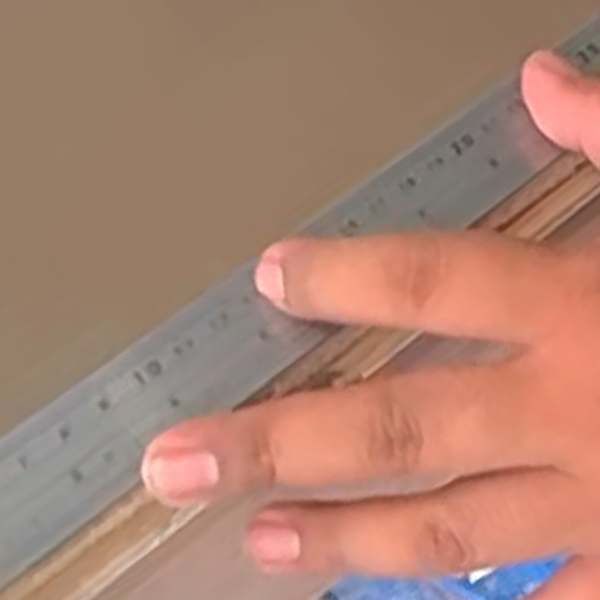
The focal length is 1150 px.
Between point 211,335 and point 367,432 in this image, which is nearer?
point 367,432

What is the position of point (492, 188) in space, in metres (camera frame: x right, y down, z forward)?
(0.050, -0.028, 0.294)

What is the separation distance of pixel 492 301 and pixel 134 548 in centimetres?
9.6

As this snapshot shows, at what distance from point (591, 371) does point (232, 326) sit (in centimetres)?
8.6

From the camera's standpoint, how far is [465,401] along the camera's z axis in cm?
24.1

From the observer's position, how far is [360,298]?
247mm

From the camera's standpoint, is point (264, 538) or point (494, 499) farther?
point (264, 538)

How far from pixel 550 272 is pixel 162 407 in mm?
92

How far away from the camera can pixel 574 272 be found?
239 mm

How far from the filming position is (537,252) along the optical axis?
240 millimetres

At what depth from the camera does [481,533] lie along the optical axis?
25.0 cm

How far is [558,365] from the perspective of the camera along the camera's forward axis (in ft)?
0.777

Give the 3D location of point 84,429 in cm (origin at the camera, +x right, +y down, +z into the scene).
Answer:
(-4.7, 2.7, 26.4)

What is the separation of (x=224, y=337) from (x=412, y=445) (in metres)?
0.056

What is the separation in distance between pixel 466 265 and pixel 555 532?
60 mm

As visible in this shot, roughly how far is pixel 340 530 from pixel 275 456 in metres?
0.031

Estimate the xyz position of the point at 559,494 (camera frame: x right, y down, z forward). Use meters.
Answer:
(0.055, 0.041, 0.247)

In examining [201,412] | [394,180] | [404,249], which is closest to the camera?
[404,249]

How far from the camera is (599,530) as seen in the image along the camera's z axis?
247mm

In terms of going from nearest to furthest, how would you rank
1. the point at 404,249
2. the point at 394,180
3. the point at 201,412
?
1. the point at 404,249
2. the point at 201,412
3. the point at 394,180

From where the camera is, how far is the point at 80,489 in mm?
258

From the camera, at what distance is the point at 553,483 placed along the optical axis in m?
0.247

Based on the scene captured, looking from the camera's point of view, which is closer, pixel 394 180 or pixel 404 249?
pixel 404 249
